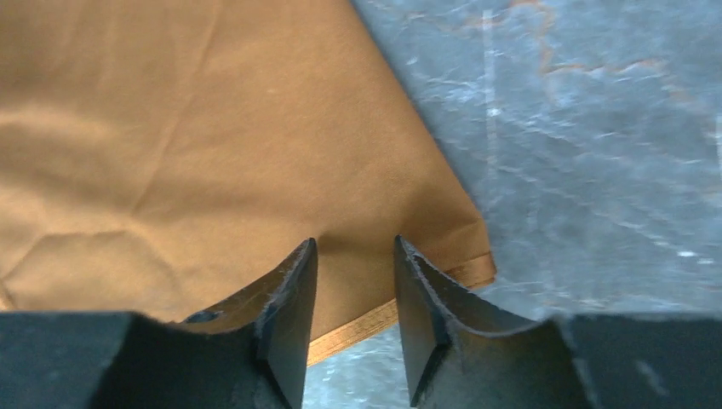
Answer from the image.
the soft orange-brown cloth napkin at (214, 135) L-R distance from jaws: left: 2.4 inches
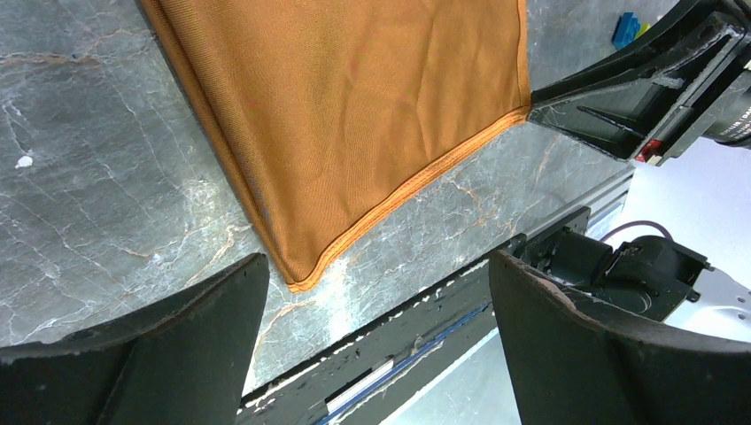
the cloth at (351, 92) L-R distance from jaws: left: 0.5 inches
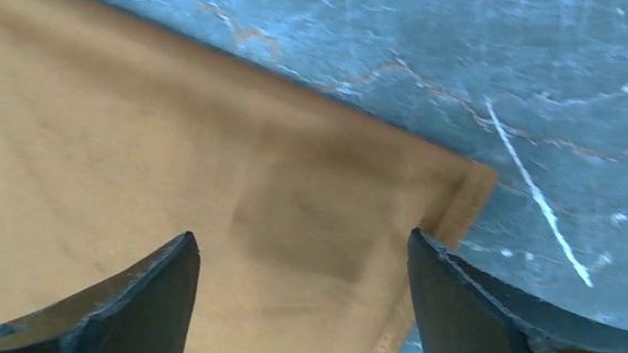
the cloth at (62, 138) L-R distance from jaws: left: 3.6 inches
